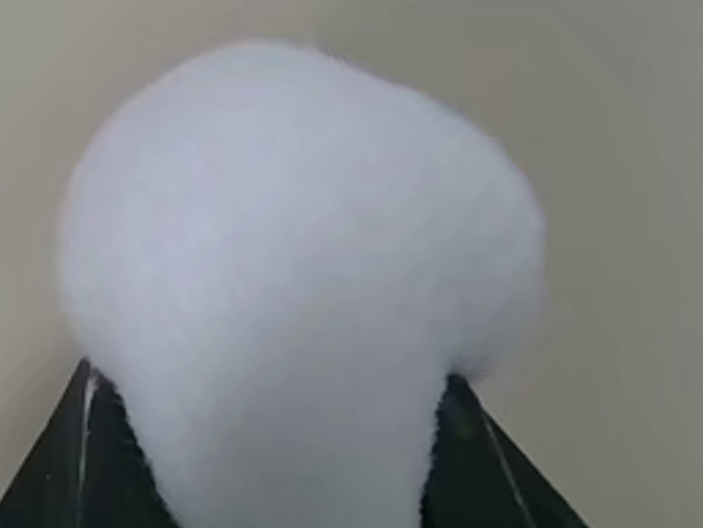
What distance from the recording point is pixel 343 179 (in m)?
0.071

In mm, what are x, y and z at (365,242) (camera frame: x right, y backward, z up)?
(1, -70, 1)

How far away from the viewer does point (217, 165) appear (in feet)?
0.234

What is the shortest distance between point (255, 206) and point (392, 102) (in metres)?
0.015

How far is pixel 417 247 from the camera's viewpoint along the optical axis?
7.3 centimetres

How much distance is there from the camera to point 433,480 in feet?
0.226

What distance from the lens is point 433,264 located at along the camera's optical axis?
0.241ft

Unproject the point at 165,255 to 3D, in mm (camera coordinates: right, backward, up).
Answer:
(-12, -69, 1)

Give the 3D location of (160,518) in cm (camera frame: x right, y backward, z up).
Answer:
(-1.1, -6.3, -1.5)

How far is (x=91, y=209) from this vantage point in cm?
7.5

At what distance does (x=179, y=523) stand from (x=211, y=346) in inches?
0.43

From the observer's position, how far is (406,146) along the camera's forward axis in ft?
0.247

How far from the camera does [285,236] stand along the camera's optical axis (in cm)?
6.9

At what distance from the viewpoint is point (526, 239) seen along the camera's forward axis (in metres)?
0.081
